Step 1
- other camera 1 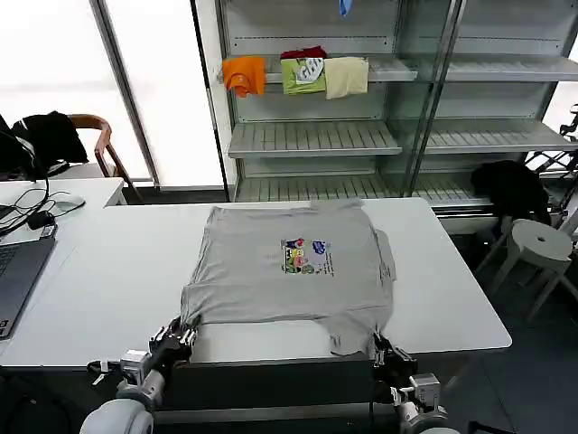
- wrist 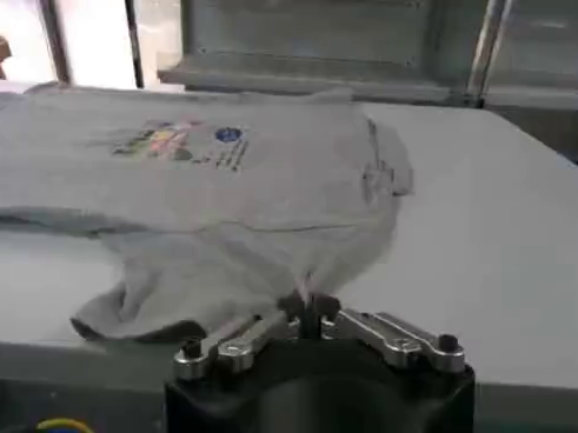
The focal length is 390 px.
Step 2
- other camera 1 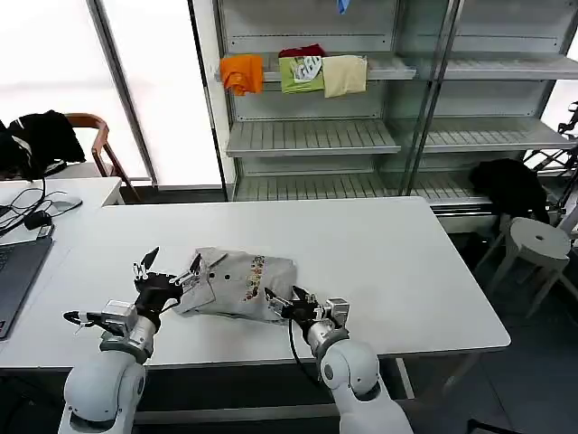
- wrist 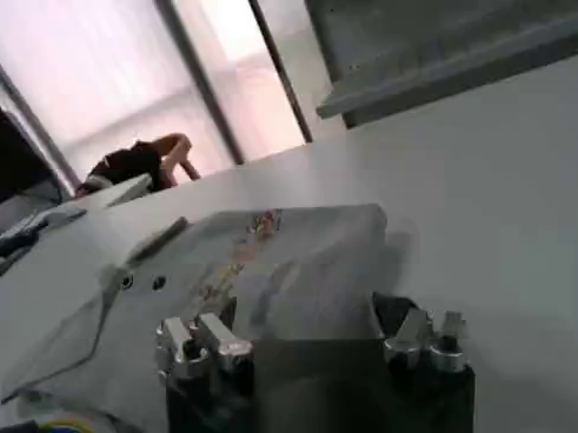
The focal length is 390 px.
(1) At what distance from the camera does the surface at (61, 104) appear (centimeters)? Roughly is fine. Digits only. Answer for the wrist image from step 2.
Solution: 227
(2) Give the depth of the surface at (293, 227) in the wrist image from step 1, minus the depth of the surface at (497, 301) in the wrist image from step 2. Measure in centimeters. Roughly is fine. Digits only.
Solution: 10
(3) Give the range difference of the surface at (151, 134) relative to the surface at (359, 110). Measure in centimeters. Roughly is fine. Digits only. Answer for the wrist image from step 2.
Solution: 76
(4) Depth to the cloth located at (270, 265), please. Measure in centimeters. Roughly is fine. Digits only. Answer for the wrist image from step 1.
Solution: 25
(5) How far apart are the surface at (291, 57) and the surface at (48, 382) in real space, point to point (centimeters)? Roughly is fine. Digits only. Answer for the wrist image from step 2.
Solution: 158
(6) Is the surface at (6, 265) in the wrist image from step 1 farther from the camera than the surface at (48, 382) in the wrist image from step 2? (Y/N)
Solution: N
